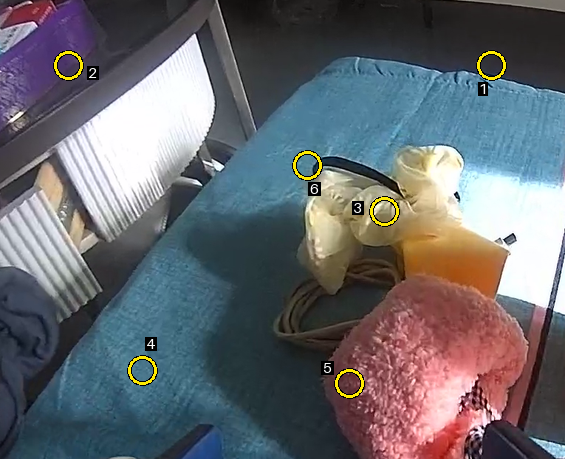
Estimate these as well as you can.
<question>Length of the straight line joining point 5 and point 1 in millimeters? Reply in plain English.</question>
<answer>The distance separating point 5 and point 1 is roughly 1173 mm.</answer>
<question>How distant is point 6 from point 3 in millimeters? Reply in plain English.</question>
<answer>Straight-line distance, point 3 to point 6: 141 mm.</answer>
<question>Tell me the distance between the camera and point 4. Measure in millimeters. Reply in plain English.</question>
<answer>In camera coordinates, point 4 has a depth of 278 mm.</answer>
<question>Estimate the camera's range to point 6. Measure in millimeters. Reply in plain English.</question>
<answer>From the lens, point 6 is about 380 mm away.</answer>
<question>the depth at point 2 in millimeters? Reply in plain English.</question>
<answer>The z-distance from the camera to point 2 is 493 mm.</answer>
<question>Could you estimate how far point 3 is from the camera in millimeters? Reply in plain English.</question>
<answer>Along the camera's viewing axis, point 3 is 246 mm out.</answer>
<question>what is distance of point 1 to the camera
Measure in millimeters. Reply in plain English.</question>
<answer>Along the camera's viewing axis, point 1 is 1180 mm out.</answer>
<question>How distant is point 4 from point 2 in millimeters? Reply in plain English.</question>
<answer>Straight-line distance, point 2 to point 4: 346 mm.</answer>
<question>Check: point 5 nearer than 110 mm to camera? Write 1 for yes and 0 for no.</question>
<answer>0</answer>
